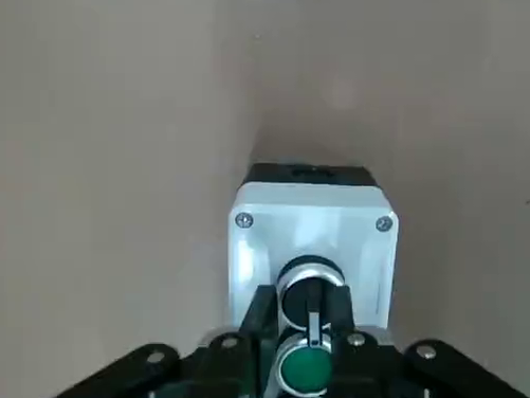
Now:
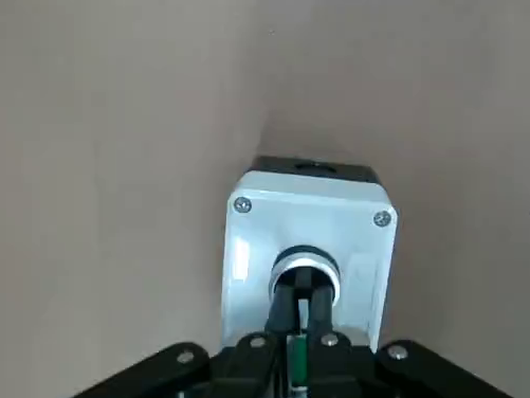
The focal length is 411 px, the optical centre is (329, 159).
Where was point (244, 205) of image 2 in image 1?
[246, 220]
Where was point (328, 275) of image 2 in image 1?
[334, 283]
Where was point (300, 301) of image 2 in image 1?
[311, 313]
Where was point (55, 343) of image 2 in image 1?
[59, 361]
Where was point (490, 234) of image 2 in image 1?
[486, 225]
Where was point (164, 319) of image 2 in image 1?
[168, 329]
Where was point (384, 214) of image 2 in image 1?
[385, 219]
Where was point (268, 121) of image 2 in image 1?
[261, 126]
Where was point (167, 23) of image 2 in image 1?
[151, 33]
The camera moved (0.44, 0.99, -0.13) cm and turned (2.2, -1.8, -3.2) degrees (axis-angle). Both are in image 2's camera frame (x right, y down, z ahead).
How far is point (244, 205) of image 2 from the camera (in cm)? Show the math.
In image 1: (246, 220)
Lens distortion: small
Corrected for the turn = (246, 220) rotated by (-2.2, 1.8, 3.2) degrees = (255, 231)
Disparity in y = 231 - 205 = 26 px
Pixels from centre = 231 - 159 = 72 px
Depth = (focal length * move down - pixels from centre * move ahead) / disparity = (411 * 0.99 - 72 * (-0.13)) / 26 = (406.89 - (-9.36)) / 26 = 416.25 / 26 = 16.0 cm
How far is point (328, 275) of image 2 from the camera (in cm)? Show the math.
In image 1: (334, 283)
Lens distortion: small
Corrected for the turn = (334, 283) rotated by (-2.2, 1.8, 3.2) degrees = (340, 301)
Disparity in y = 301 - 275 = 26 px
Pixels from centre = 301 - 159 = 142 px
Depth = (focal length * move down - pixels from centre * move ahead) / disparity = (411 * 0.99 - 142 * (-0.13)) / 26 = (406.89 - (-18.46)) / 26 = 425.35 / 26 = 16.4 cm
